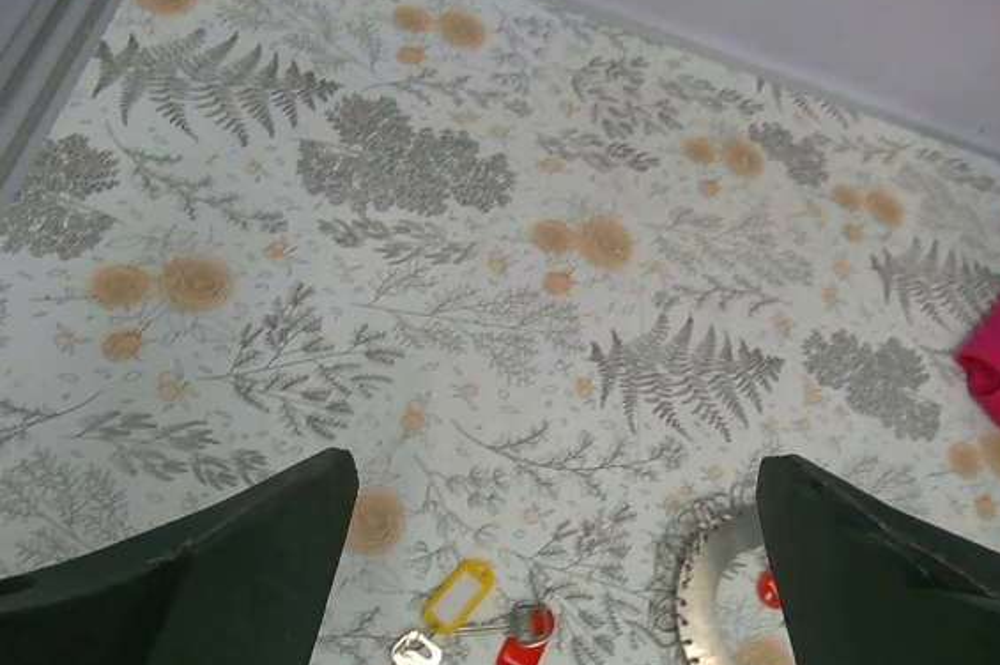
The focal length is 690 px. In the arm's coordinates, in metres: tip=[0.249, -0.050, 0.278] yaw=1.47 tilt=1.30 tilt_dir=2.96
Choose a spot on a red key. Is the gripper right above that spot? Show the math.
Red key: at (517, 660)
Spot straight below the gripper: (424, 600)
Offset right in the image ≈ 0.054 m
Offset up in the image ≈ -0.031 m
Image right, in the arm's axes = (cos(yaw), sin(yaw)) = (cos(1.47), sin(1.47)) = (0.101, 0.995)
Image up, in the arm's axes = (-sin(yaw), cos(yaw)) = (-0.995, 0.101)
Move = offset right × image right + offset up × image up = 0.054 × (0.101, 0.995) + (-0.031) × (-0.995, 0.101) = (0.036, 0.051) m
Target = tip + move = (0.249, -0.050) + (0.036, 0.051) = (0.285, 0.001) m
Length of the move = √(0.036² + 0.051²) = 0.062 m
Lined up (within 0.02 m)? 0.062 ≥ 0.02, so no
